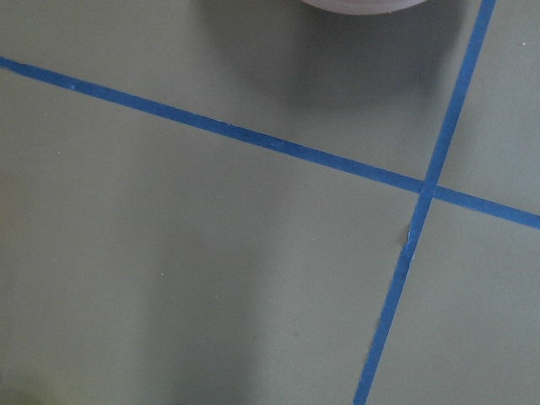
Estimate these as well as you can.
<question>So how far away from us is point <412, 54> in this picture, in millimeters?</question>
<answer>That's 298 millimeters.</answer>
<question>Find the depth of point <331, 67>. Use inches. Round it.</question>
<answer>Maybe 12 inches.</answer>
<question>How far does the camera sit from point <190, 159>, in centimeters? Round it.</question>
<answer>Roughly 31 centimeters.</answer>
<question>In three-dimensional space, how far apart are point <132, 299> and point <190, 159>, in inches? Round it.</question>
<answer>It comes to 5 inches.</answer>
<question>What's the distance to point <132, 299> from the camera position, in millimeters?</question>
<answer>Somewhere near 314 millimeters.</answer>
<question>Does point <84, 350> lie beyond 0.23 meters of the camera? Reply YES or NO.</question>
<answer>YES</answer>
